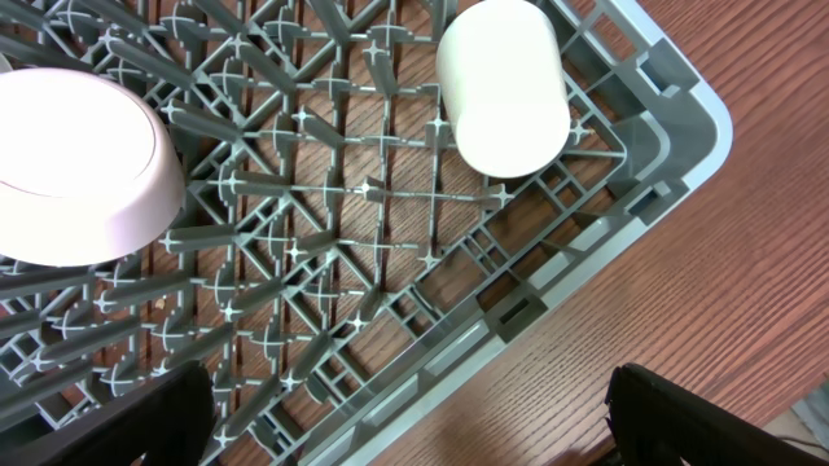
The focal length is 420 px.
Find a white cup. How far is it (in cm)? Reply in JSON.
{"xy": [499, 60], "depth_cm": 21.0}
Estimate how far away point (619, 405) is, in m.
0.09
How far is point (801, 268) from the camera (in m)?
0.32
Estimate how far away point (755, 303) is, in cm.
31.9
